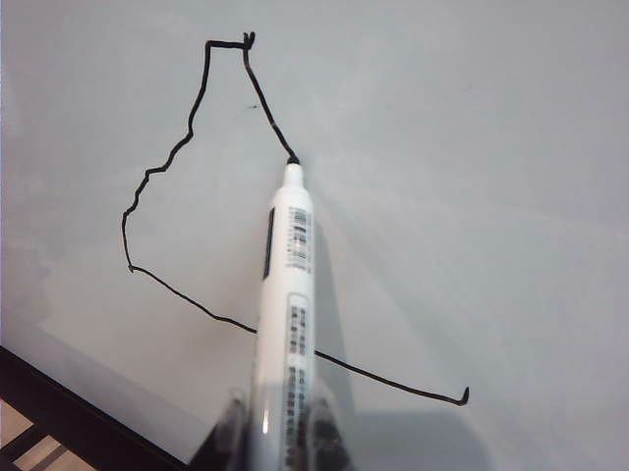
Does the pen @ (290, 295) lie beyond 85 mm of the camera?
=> yes
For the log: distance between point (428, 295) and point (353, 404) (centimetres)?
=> about 7.9 cm
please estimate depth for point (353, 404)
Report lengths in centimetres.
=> about 21.4 cm
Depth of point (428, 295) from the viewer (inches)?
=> about 6.5 in
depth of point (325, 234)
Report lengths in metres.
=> about 0.178 m
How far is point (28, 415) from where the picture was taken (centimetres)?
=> about 40.9 cm
